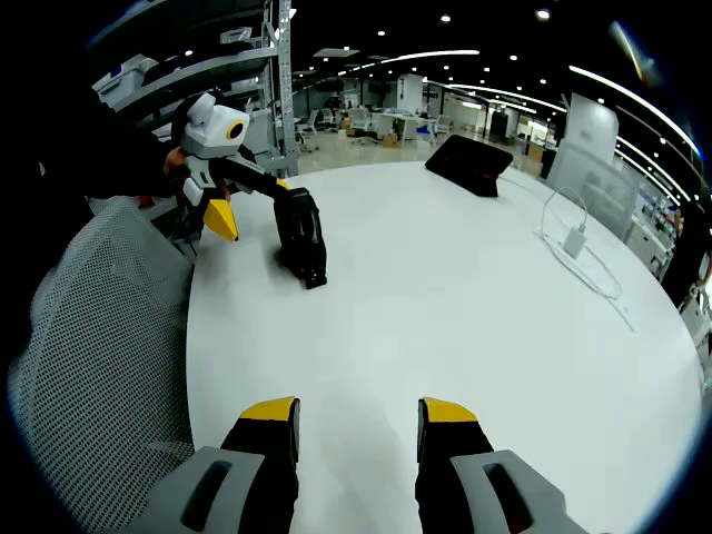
Pixel <518, 172> or pixel <455, 276>, farther from camera? pixel <518, 172>
Between pixel <524, 134> and pixel <524, 362>, what's closest to the camera? pixel <524, 362>
How far away does pixel <220, 326> sit from the point where this was shot? (Unit: centimeters) 21.1 cm
I need to know if pixel <328, 369> is closer than 9.1 cm to the camera. no
